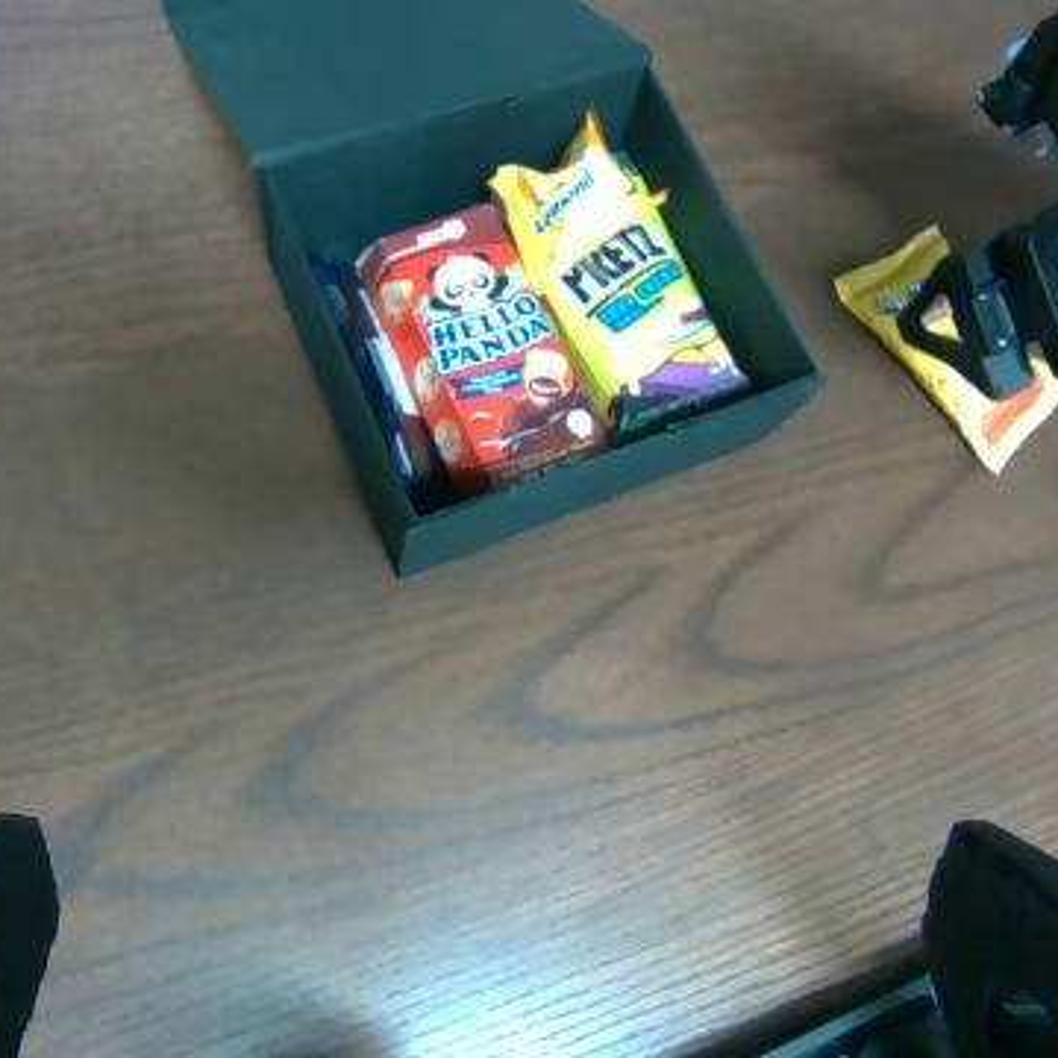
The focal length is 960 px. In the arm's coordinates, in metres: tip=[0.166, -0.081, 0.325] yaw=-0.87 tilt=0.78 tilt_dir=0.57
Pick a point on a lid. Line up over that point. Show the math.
Lid: pixel (336, 69)
Going straight down, the gripper lands at: (379, 847)
Offset right in the image ≈ -0.038 m
Offset up in the image ≈ 0.352 m
Image right, in the arm's axes = (cos(yaw), sin(yaw)) = (cos(-0.87), sin(-0.87)) = (0.645, -0.764)
Image up, in the arm's axes = (-sin(yaw), cos(yaw)) = (0.764, 0.645)
Move = offset right × image right + offset up × image up = -0.038 × (0.645, -0.764) + 0.352 × (0.764, 0.645) = (0.244, 0.256) m
New position = tip + move = (0.166, -0.081) + (0.244, 0.256) = (0.410, 0.175) m
Length of the move = √(0.244² + 0.256²) = 0.354 m
Already lined up (within 0.02 m)? 0.354 ≥ 0.02, so no
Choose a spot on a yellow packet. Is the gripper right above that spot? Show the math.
Yellow packet: pixel (603, 263)
Going straight down, the gripper lands at: (379, 847)
Offset right in the image ≈ 0.097 m
Offset up in the image ≈ 0.275 m
Image right, in the arm's axes = (cos(yaw), sin(yaw)) = (cos(-0.87), sin(-0.87)) = (0.645, -0.764)
Image up, in the arm's axes = (-sin(yaw), cos(yaw)) = (0.764, 0.645)
Move = offset right × image right + offset up × image up = 0.097 × (0.645, -0.764) + 0.275 × (0.764, 0.645) = (0.273, 0.103) m
New position = tip + move = (0.166, -0.081) + (0.273, 0.103) = (0.439, 0.022) m
Length of the move = √(0.273² + 0.103²) = 0.292 m
Lined up (within 0.02 m)? 0.292 ≥ 0.02, so no
